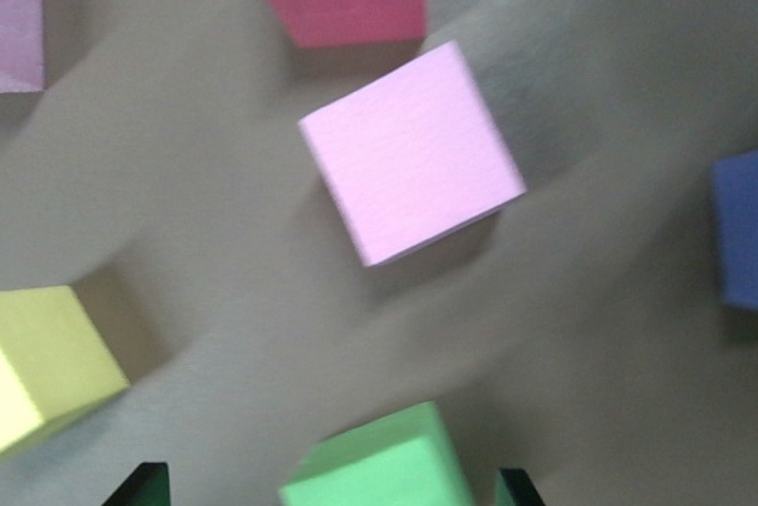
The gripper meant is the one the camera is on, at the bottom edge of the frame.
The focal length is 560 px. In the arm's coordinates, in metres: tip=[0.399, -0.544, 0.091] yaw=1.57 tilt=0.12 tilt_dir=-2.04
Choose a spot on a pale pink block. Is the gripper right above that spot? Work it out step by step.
Pale pink block: at (416, 164)
Going straight down, the gripper lands at: (369, 408)
Gap right in the image ≈ 0.025 m
Gap up in the image ≈ 0.104 m
Image right, in the arm's axes = (cos(yaw), sin(yaw)) = (cos(1.57), sin(1.57)) = (0.001, 1.000)
Image up, in the arm's axes = (-sin(yaw), cos(yaw)) = (-1.000, 0.001)
Move = gap right × image right + gap up × image up = 0.025 × (0.001, 1.000) + 0.104 × (-1.000, 0.001) = (-0.104, 0.025) m
Goal = tip + move = (0.399, -0.544) + (-0.104, 0.025) = (0.295, -0.519) m
Distance to move = √((-0.104)² + 0.025²) = 0.107 m
Lined up (within 0.02 m)? 0.107 ≥ 0.02, so no
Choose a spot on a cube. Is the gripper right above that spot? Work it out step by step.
Cube: at (379, 502)
Going straight down, the gripper lands at: (369, 408)
Gap right in the image ≈ 0.009 m
Gap up in the image ≈ -0.020 m
Image right, in the arm's axes = (cos(yaw), sin(yaw)) = (cos(1.57), sin(1.57)) = (0.001, 1.000)
Image up, in the arm's axes = (-sin(yaw), cos(yaw)) = (-1.000, 0.001)
Move = gap right × image right + gap up × image up = 0.009 × (0.001, 1.000) + (-0.020) × (-1.000, 0.001) = (0.020, 0.009) m
Goal = tip + move = (0.399, -0.544) + (0.020, 0.009) = (0.419, -0.535) m
Distance to move = √(0.020² + 0.009²) = 0.022 m
Lined up (within 0.02 m)? 0.022 ≥ 0.02, so no
